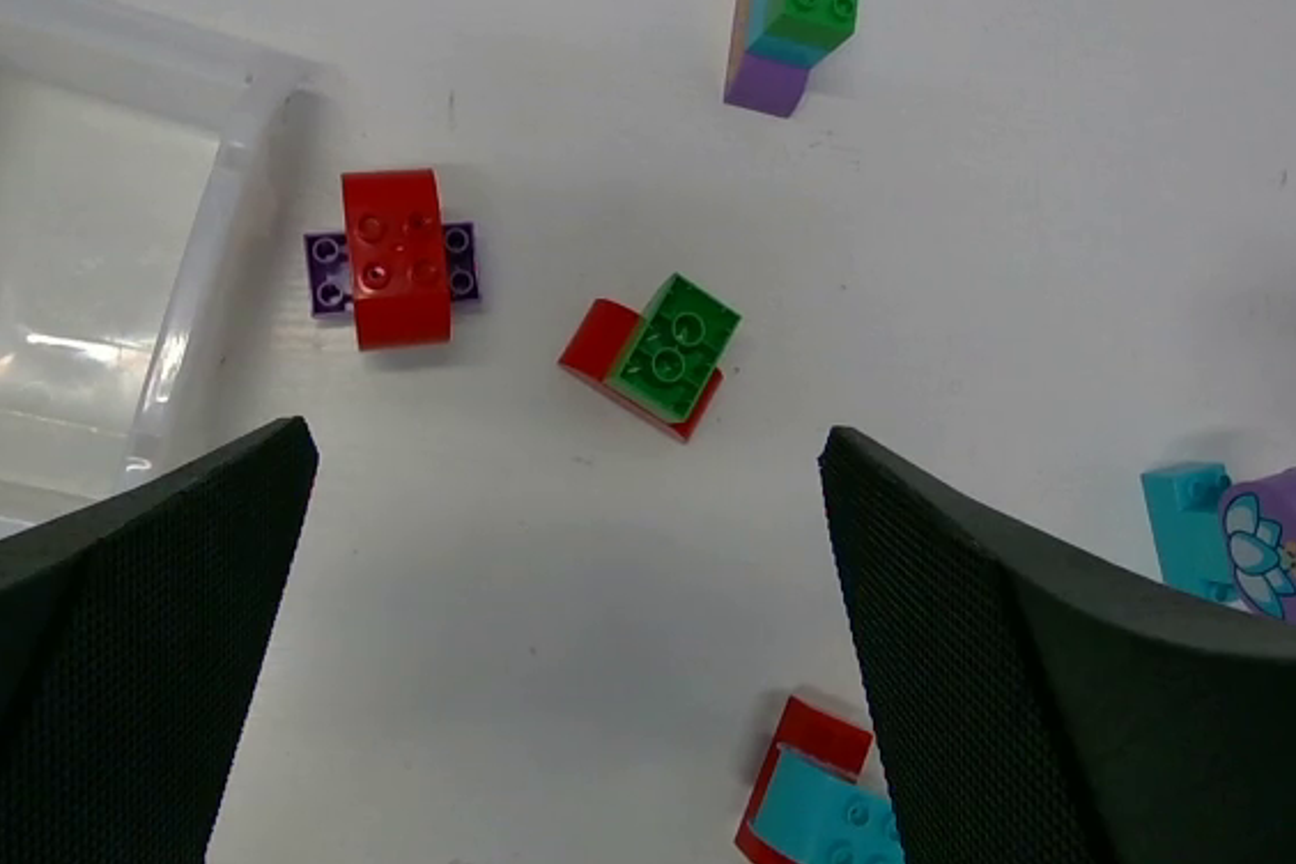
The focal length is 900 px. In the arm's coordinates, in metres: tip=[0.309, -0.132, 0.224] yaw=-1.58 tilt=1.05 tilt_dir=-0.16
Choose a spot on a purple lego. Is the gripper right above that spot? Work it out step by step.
Purple lego: pixel (1278, 520)
Where the gripper would land: (453, 455)
Gap right in the image ~ 0.332 m
Gap up in the image ~ -0.024 m
Image right, in the arm's axes = (cos(yaw), sin(yaw)) = (cos(-1.58), sin(-1.58)) = (-0.009, -1.000)
Image up, in the arm's axes = (-sin(yaw), cos(yaw)) = (1.000, -0.009)
Move = gap right * image right + gap up * image up = 0.332 * (-0.009, -1.000) + (-0.024) * (1.000, -0.009) = (-0.027, -0.332) m
New position = tip + move = (0.309, -0.132) + (-0.027, -0.332) = (0.282, -0.464) m
Length of the move = sqrt((-0.027)**2 + (-0.332)**2) = 0.333 m
Lined up (within 0.02 m)? 0.333 >= 0.02, so no
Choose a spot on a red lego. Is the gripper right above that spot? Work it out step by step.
Red lego: pixel (396, 233)
Where the gripper would land: (453, 455)
Gap right in the image ~ -0.027 m
Gap up in the image ~ 0.073 m
Image right, in the arm's axes = (cos(yaw), sin(yaw)) = (cos(-1.58), sin(-1.58)) = (-0.009, -1.000)
Image up, in the arm's axes = (-sin(yaw), cos(yaw)) = (1.000, -0.009)
Move = gap right * image right + gap up * image up = -0.027 * (-0.009, -1.000) + 0.073 * (1.000, -0.009) = (0.073, 0.026) m
New position = tip + move = (0.309, -0.132) + (0.073, 0.026) = (0.382, -0.106) m
Length of the move = sqrt(0.073**2 + 0.026**2) = 0.077 m
Lined up (within 0.02 m)? 0.077 >= 0.02, so no
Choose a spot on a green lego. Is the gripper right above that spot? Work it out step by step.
Green lego: pixel (672, 355)
Where the gripper would land: (453, 455)
Gap right in the image ~ 0.078 m
Gap up in the image ~ 0.038 m
Image right, in the arm's axes = (cos(yaw), sin(yaw)) = (cos(-1.58), sin(-1.58)) = (-0.009, -1.000)
Image up, in the arm's axes = (-sin(yaw), cos(yaw)) = (1.000, -0.009)
Move = gap right * image right + gap up * image up = 0.078 * (-0.009, -1.000) + 0.038 * (1.000, -0.009) = (0.037, -0.078) m
New position = tip + move = (0.309, -0.132) + (0.037, -0.078) = (0.346, -0.210) m
Length of the move = sqrt(0.037**2 + (-0.078)**2) = 0.086 m
Lined up (within 0.02 m)? 0.086 >= 0.02, so no
